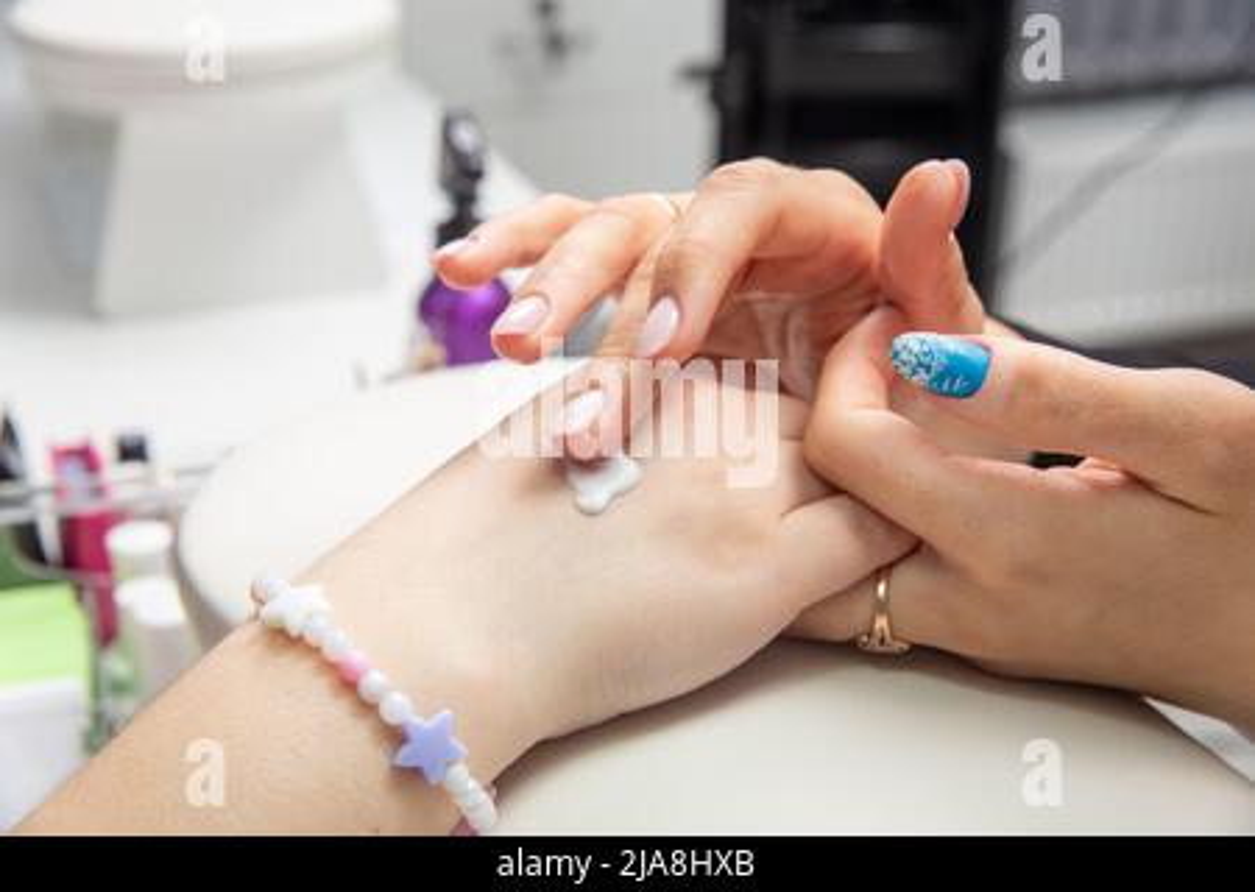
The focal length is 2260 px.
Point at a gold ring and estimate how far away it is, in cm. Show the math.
Location: (882, 620)
Edges: (882, 567), (882, 650)
Span in the image = 650 - 567 = 83 px
Real span ~ 1.7 cm
Depth = focal length * real span / span in the image = 2260 * 1.7 / 83 = 46.3 cm
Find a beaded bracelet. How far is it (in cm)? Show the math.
Location: (380, 695)
Edges: (263, 578), (495, 823)
Span in the image = sqrt((495 - 263)**2 + (823 - 578)**2) = 337 px
Real span ~ 6.1 cm
Depth = focal length * real span / span in the image = 2260 * 6.1 / 337 = 40.9 cm
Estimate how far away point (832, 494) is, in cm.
46.2
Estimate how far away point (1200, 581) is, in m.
0.437
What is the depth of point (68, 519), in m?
0.669
